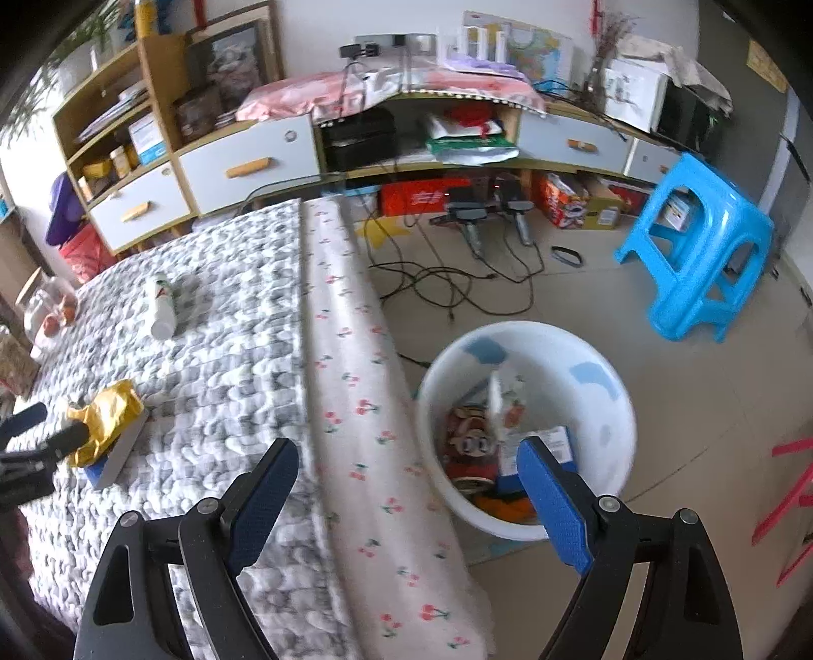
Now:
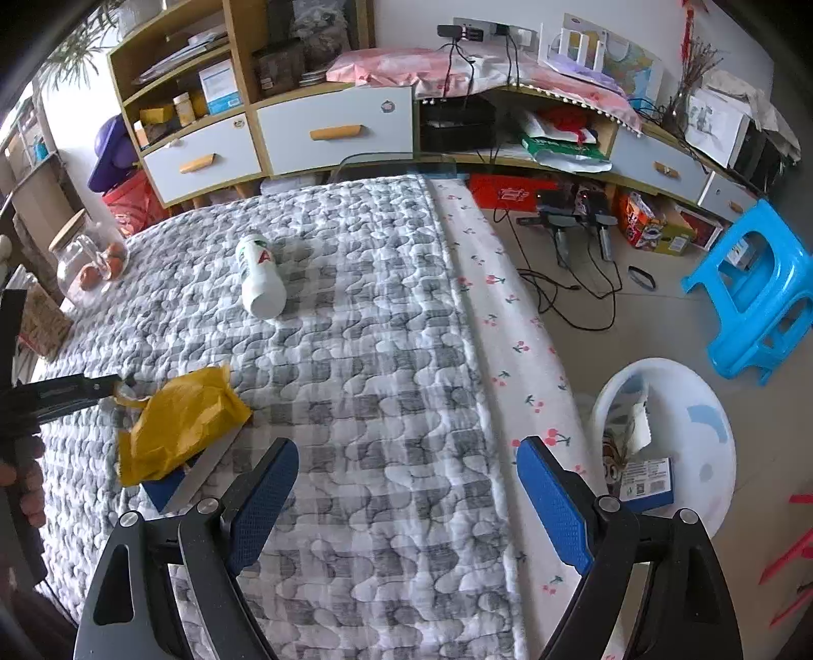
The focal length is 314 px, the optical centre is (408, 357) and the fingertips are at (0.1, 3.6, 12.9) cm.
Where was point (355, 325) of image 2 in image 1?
[219, 336]
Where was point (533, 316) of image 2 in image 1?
[362, 303]
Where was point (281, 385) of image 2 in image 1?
[170, 387]
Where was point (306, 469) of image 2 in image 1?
[179, 446]
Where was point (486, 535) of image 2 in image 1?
[297, 493]
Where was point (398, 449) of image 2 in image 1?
[235, 424]
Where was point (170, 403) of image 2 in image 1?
[99, 409]
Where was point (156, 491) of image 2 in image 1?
[91, 474]
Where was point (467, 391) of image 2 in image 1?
[289, 374]
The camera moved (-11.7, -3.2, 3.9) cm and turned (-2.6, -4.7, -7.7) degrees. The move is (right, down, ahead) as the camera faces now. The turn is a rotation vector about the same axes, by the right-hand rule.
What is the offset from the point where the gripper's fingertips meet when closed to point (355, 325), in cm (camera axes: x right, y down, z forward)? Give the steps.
In image 1: (219, 336)
Lens distortion: too large to triangulate
Depth by eye ≈ 24.5 cm
Right of the camera = (x - centre x) · depth / focal length = (355 - 408) · 24.5 / 314 = -4.1 cm
Down from the camera = (y - centre y) · depth / focal length = (325 - 357) · 24.5 / 314 = -2.5 cm
Offset = (right, down, depth) - fingertips = (-4.1, -2.5, 24.5) - (0.1, 3.6, 12.9) = (-4.2, -6.1, 11.6) cm
Would the fingertips close on that exact spot? no
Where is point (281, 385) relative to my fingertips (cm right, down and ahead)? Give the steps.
In image 1: (170, 387)
Lens distortion: too large to triangulate
Depth by eye ≈ 21.8 cm
Right of the camera ≈ -9.3 cm
Down from the camera ≈ 2.1 cm
Offset = (right, down, depth) - fingertips = (-9.3, 2.1, 21.8) - (0.1, 3.6, 12.9) = (-9.4, -1.5, 8.9) cm
Would the fingertips close on that exact spot? no
